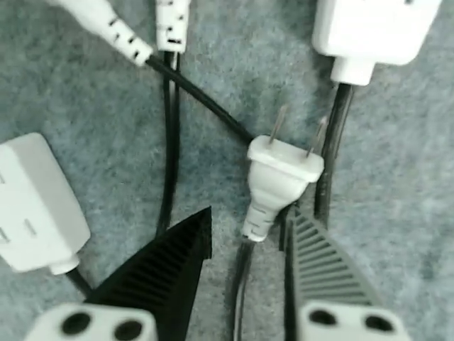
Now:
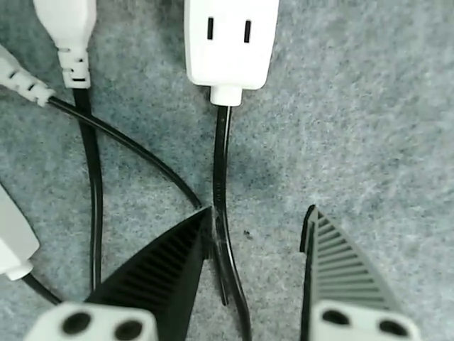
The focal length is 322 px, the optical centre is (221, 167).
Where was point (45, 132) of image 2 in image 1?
[118, 102]
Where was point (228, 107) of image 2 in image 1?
[351, 87]
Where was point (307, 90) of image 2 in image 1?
[445, 75]
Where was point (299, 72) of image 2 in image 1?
[439, 52]
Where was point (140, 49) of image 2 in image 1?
[248, 11]
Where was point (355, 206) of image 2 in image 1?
out of view
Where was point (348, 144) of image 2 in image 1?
out of view
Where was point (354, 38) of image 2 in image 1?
out of view
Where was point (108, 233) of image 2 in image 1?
hidden
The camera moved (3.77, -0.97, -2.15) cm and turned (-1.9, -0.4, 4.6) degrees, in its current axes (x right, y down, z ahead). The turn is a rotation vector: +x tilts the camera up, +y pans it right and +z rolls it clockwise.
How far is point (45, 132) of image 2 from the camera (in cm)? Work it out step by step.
Match in image 1: (118, 102)
Lens distortion: small
Corrected for the turn = (118, 102) rotated by (1.9, 0.4, -4.6) degrees = (114, 99)
Shift in x = 114 - 45 = 69 px
Pixels from centre = 114 - 221 = -107 px
Depth = (focal length * move right - pixels from centre * move ahead) / shift = (322 * 3.77 - (-107) * (-2.15)) / 69 = (1213.94 - 230.05) / 69 = 983.89 / 69 = 14.3 cm
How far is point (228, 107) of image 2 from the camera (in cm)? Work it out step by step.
Match in image 1: (351, 87)
Lens distortion: small
Corrected for the turn = (351, 87) rotated by (1.9, 0.4, -4.6) degrees = (347, 65)
Shift in x = 347 - 228 = 119 px
Pixels from centre = 347 - 221 = 126 px
Depth = (focal length * move right - pixels from centre * move ahead) / shift = (322 * 3.77 - 126 * (-2.15)) / 119 = (1213.94 - (-270.9)) / 119 = 1484.84 / 119 = 12.5 cm
